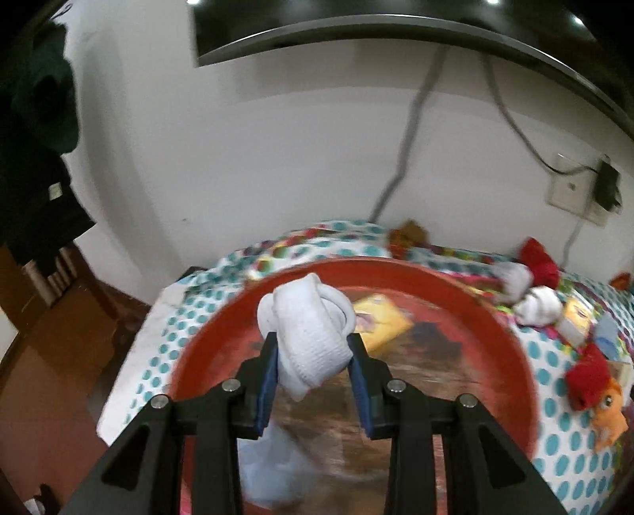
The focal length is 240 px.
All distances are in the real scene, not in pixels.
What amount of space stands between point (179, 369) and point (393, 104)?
0.395 metres

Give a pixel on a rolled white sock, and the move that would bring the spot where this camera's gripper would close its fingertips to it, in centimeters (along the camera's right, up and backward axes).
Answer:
[307,337], offset (-0.2, 0.7, 2.7)

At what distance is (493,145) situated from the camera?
232 millimetres

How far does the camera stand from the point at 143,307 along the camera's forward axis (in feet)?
3.468

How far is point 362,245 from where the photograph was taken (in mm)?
324

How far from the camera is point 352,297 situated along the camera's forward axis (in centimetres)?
28.8

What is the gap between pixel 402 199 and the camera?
0.345 meters

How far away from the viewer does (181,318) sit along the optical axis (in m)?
0.479

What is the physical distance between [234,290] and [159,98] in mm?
468

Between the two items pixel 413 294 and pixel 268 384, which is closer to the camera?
pixel 268 384

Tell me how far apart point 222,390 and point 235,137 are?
0.419m

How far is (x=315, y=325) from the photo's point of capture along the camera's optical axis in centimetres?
10.5

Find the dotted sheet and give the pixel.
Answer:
(555, 428)

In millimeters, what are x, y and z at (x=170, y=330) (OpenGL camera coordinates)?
(-309, -124, -456)

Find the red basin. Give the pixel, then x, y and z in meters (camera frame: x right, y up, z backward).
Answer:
(511, 337), at (0.192, -0.061, -0.171)

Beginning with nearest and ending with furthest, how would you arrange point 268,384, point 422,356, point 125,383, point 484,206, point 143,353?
point 268,384 < point 422,356 < point 484,206 < point 125,383 < point 143,353

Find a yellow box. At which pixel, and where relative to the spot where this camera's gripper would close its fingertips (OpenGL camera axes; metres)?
[382, 321], offset (0.066, -0.010, -0.089)

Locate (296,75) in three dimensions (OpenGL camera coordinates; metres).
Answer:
(-0.024, 0.288, -0.267)

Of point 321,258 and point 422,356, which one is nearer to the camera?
point 422,356

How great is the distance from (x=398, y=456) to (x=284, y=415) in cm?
17.0

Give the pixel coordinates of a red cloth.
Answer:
[589,376]

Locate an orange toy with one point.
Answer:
(606, 412)

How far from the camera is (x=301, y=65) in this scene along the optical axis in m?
0.254
